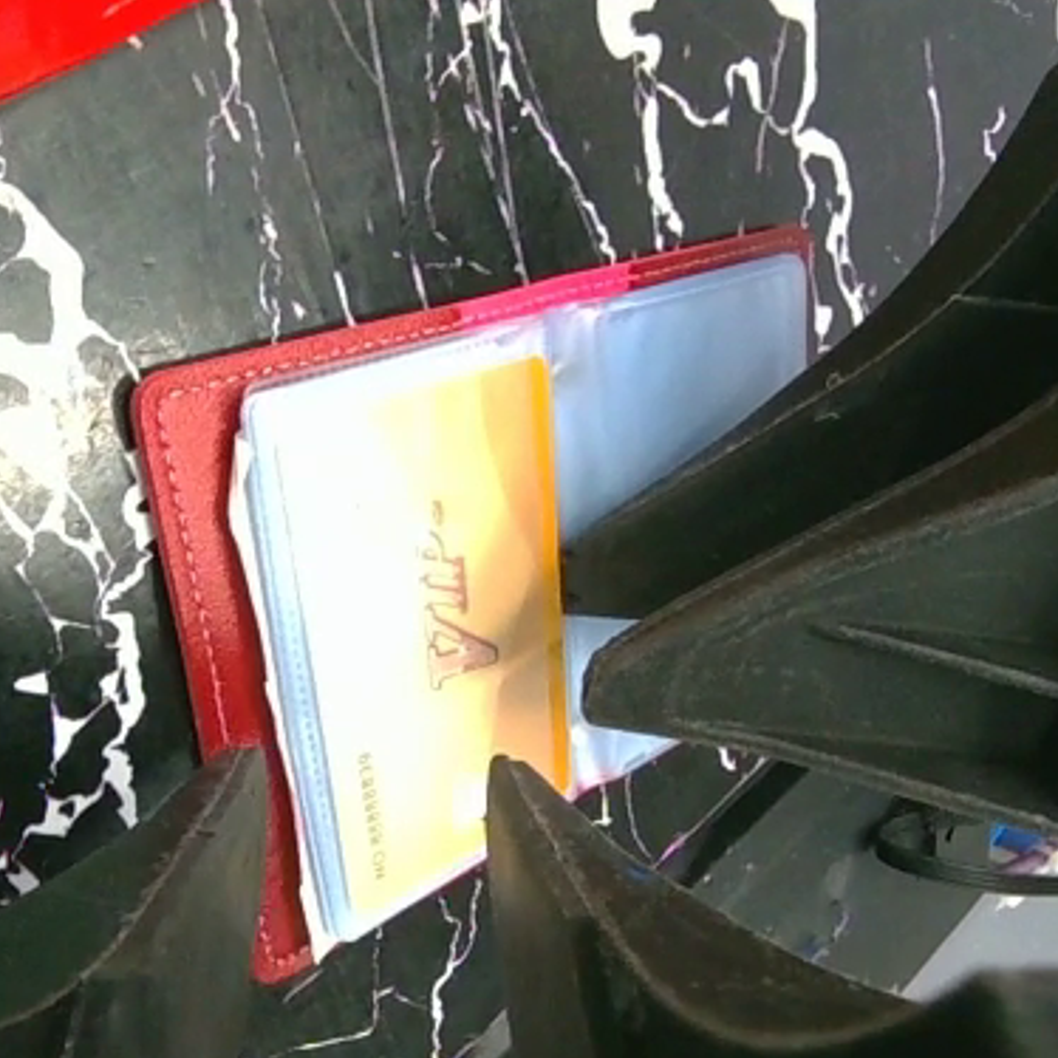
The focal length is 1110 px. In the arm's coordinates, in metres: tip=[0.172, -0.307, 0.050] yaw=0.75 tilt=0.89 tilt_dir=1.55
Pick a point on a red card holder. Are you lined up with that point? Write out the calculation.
Red card holder: at (185, 408)
Going straight down, the gripper lands at: (248, 722)
Error right in the image ≈ -0.007 m
Error up in the image ≈ 0.048 m
Image right, in the arm's axes = (cos(yaw), sin(yaw)) = (cos(0.75), sin(0.75)) = (0.732, 0.682)
Image up, in the arm's axes = (-sin(yaw), cos(yaw)) = (-0.682, 0.732)
Move = error right · image right + error up · image up = -0.007 · (0.732, 0.682) + 0.048 · (-0.682, 0.732) = (-0.038, 0.030) m
Target = tip + move = (0.172, -0.307) + (-0.038, 0.030) = (0.134, -0.277) m
Distance to move = √((-0.038)² + 0.030²) = 0.048 m
Lined up (within 0.02 m)? 0.048 ≥ 0.02, so no
